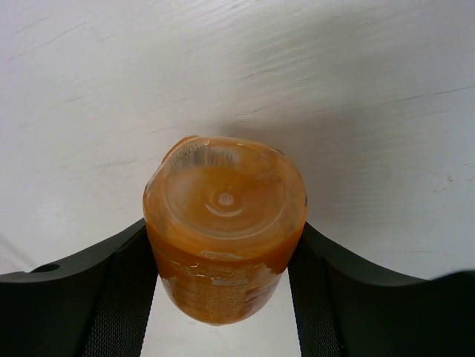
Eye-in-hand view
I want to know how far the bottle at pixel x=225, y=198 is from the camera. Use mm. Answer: 105 mm, roughly.
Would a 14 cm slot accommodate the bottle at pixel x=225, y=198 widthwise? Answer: yep
